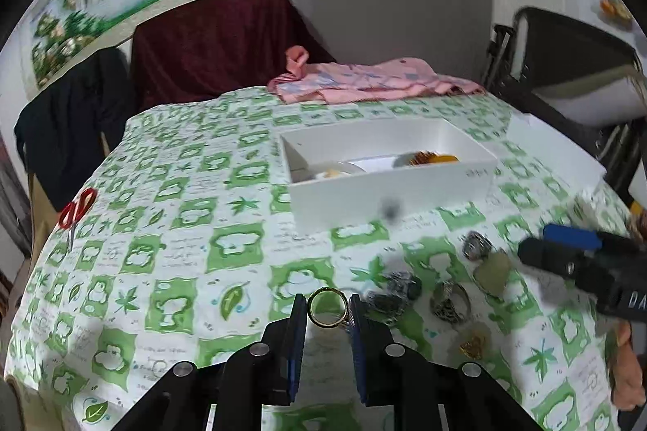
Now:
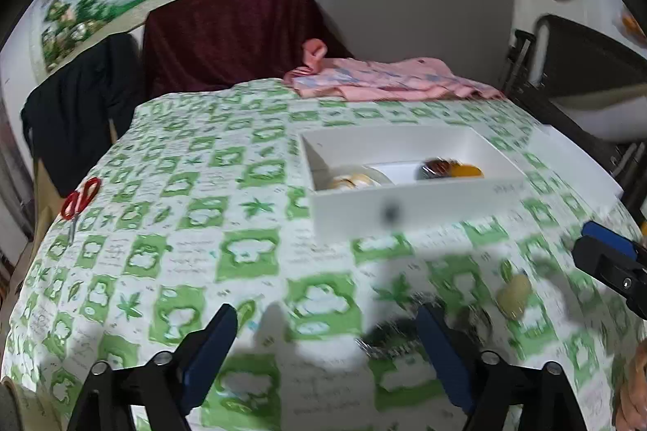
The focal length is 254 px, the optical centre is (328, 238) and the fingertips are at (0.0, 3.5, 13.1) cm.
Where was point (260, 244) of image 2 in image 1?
[246, 237]
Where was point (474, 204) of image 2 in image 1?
[449, 189]
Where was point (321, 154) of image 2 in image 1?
[301, 153]
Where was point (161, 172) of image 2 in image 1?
[154, 179]
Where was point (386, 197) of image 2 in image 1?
[360, 186]
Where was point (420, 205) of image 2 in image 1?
[394, 192]
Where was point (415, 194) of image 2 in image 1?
[388, 181]
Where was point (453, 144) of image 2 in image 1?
[429, 136]
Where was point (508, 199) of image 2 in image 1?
[486, 185]
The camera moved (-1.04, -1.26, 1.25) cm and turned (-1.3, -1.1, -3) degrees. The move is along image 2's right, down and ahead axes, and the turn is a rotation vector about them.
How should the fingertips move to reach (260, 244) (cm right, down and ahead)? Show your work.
Same point in image 1: (246, 237)
Lens distortion: small
Without the rotation = (246, 237) rotated by (1.3, 1.1, 3) degrees = (252, 227)
Parallax in y = 227 - 244 = -17 px
Pixels from centre = 227 - 238 = -11 px
Depth = (focal length × move down - pixels from centre × move ahead) / parallax = (254 × (-1.26) - (-11) × 1.25) / (-17) = (-320.04 - (-13.75)) / (-17) = -306.29 / (-17) = 18.0 cm
Right of the camera = (x - centre x) × depth / focal length = (260 - 328) × 18.0 / 254 = -4.8 cm
Down from the camera = (y - centre y) × depth / focal length = (244 - 238) × 18.0 / 254 = 0.4 cm
From the fingertips = (right, down, depth) - fingertips = (-4.8, 0.4, 18.0) - (0.0, 3.5, 13.1) = (-4.8, -3.1, 4.9) cm
Between the fingers? no
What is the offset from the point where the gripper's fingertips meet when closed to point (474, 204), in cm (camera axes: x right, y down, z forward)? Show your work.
Same point in image 1: (449, 189)
Lens distortion: too large to triangulate
Depth ≈ 17.5 cm
Right of the camera ≈ 11.6 cm
Down from the camera ≈ -2.7 cm
From the fingertips = (right, down, depth) - fingertips = (11.6, -2.7, 17.5) - (0.0, 3.5, 13.1) = (11.6, -6.2, 4.4) cm
Between the fingers? no
